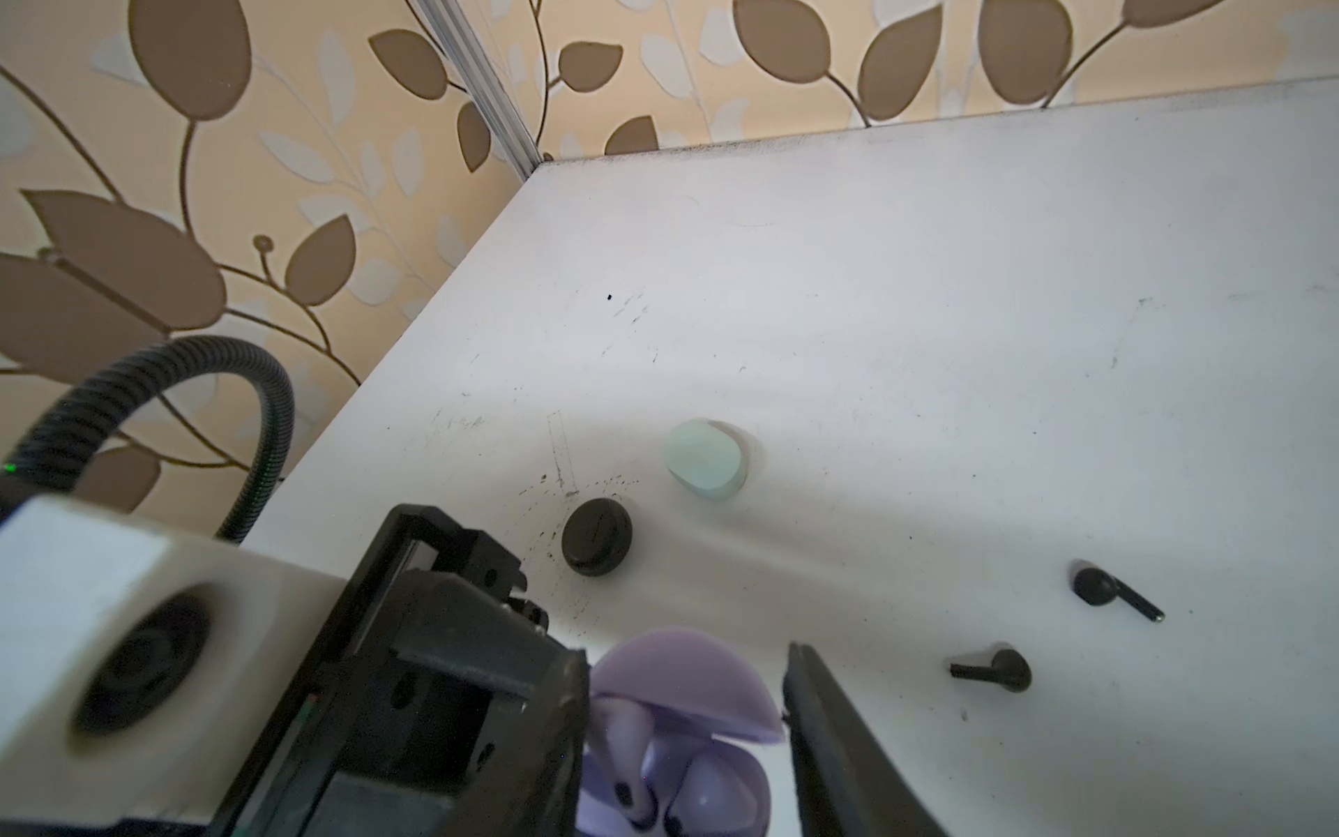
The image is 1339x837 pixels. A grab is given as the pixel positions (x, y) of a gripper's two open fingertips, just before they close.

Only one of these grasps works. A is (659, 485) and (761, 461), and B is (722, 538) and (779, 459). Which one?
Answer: A

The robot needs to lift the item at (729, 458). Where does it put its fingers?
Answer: [[679, 506], [734, 432]]

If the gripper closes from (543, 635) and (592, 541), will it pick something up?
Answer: No

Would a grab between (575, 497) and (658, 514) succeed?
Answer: No

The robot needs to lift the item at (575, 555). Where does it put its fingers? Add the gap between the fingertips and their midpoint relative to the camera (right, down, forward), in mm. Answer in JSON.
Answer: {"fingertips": [[566, 587], [634, 497]], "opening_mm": 71, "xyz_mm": [-59, 87, 322]}

